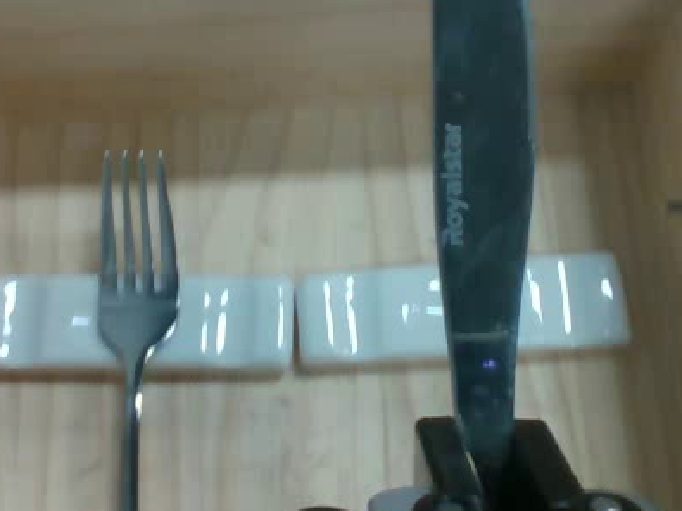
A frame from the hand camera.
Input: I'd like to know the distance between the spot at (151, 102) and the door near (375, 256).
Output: I'd need a view that shows the door, and this one doesn't.
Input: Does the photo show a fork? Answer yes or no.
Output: Yes.
